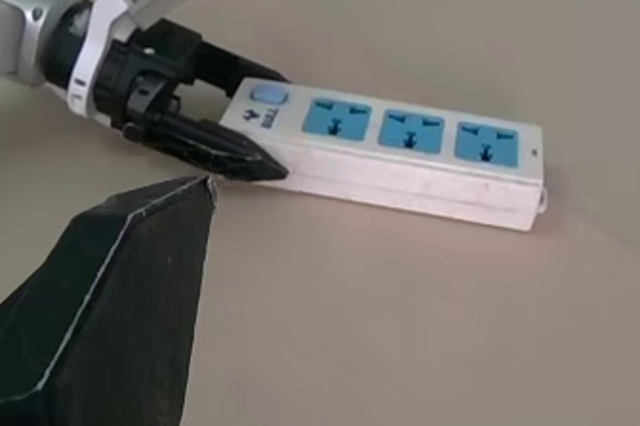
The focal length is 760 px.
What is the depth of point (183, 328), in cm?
9.1
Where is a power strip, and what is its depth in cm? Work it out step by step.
Pixel: (357, 149)
Opposite edges: (224, 125), (542, 180)
Apparent size = sqrt((542 - 224)^2 + (180 - 125)^2) = 323 px
Physical size ≈ 17.0 cm
Distance from the camera = focal length * physical size / apparent size = 760 * 17.0 / 323 = 40.0 cm
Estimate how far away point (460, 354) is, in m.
0.340
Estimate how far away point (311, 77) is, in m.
0.501
